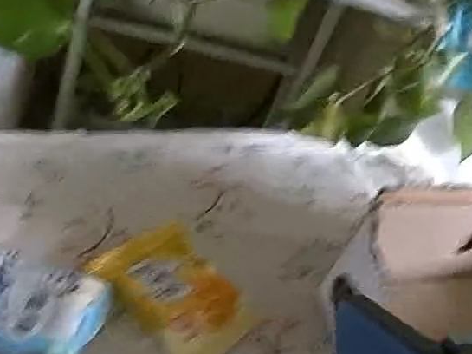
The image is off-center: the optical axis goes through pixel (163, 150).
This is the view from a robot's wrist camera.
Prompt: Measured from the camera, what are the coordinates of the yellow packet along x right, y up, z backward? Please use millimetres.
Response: (12, -77, -342)

